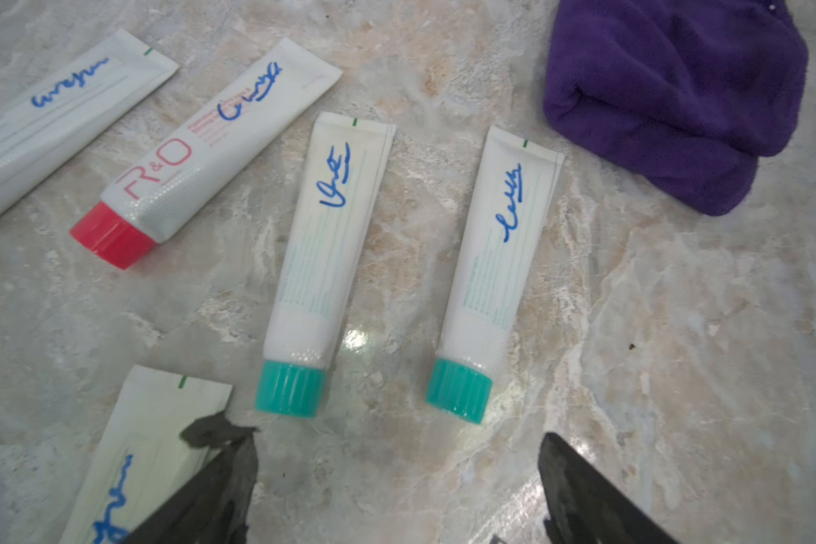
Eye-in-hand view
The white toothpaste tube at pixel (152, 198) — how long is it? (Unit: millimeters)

about 161mm

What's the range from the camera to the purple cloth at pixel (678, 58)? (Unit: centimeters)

about 20.1cm

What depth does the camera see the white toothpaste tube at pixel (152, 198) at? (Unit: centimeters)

about 15.7cm

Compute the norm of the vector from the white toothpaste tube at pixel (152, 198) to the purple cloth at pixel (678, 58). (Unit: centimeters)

about 31.6cm

